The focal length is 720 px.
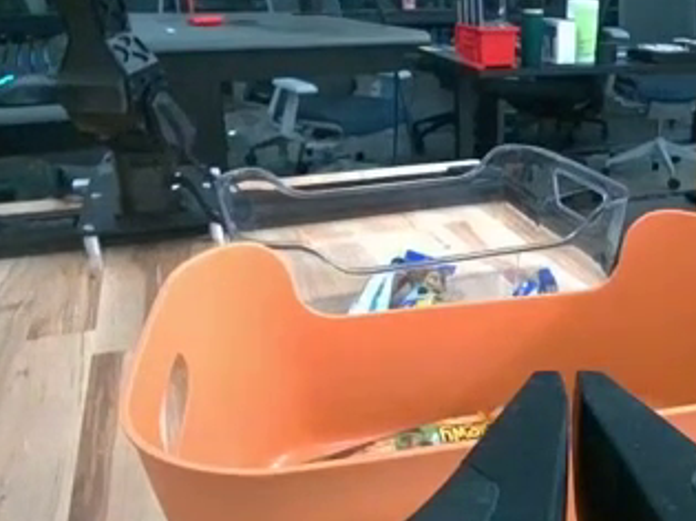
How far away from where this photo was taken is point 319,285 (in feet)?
2.00

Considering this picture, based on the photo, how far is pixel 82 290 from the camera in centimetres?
65.1

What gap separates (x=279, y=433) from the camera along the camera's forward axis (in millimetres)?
385

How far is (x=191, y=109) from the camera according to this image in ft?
3.83

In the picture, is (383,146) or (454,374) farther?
(383,146)

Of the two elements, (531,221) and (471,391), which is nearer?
(471,391)

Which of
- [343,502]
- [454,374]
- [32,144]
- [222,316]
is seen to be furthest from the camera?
[32,144]

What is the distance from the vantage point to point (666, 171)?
3287 mm

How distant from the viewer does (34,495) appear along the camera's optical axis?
0.39 meters

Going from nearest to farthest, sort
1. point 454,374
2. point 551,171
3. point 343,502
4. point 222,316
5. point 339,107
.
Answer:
point 343,502 → point 222,316 → point 454,374 → point 551,171 → point 339,107

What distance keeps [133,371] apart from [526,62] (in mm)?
2607

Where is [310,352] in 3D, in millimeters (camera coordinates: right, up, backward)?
(-17, -48, -384)

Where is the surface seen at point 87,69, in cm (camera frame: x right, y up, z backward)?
(-21.6, 16.3, -67.1)

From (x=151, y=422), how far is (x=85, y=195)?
646mm

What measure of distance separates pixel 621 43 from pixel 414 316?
106.57 inches

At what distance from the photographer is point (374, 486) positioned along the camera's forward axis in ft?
0.67

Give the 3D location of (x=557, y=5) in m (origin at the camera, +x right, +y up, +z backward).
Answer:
(0.808, 0.989, -2.679)

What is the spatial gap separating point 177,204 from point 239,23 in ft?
2.85

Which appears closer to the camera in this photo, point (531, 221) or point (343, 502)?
point (343, 502)

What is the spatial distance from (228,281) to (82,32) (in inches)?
16.00

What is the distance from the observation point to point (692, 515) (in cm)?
5.7

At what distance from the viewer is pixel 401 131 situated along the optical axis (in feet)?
10.82

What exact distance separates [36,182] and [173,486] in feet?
3.20
